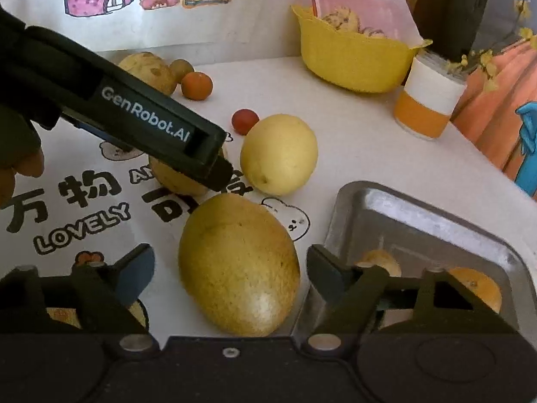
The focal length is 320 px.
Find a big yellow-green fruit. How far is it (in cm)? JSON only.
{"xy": [238, 255], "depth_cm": 13.0}
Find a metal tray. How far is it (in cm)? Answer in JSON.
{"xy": [371, 214], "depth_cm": 23.8}
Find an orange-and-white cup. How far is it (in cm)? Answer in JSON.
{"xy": [431, 94], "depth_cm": 34.4}
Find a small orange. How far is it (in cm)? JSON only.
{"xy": [197, 84], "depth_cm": 32.3}
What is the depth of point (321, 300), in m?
0.157
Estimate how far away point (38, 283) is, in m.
0.072
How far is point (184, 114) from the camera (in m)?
0.108
